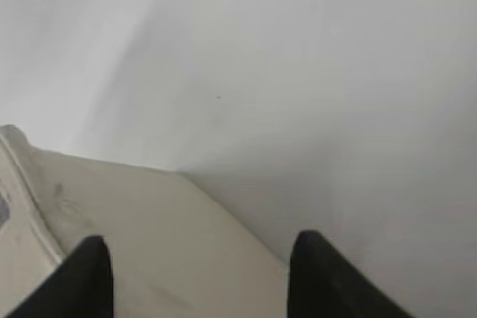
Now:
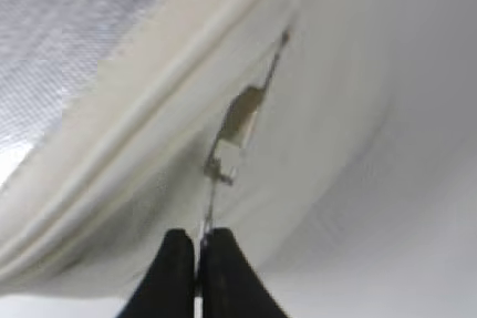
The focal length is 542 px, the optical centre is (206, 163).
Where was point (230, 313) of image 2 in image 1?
on the gripper
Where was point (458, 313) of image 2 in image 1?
out of view
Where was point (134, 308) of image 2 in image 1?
on the gripper
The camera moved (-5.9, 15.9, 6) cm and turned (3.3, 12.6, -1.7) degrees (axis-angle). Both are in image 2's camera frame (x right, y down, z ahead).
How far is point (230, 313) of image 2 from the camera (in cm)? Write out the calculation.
In image 1: it moves with the camera, so can't triangulate
Depth by eye ≈ 8.5 cm
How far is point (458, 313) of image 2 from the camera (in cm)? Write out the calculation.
In image 1: out of view, so can't triangulate
Depth by eye ≈ 18.4 cm
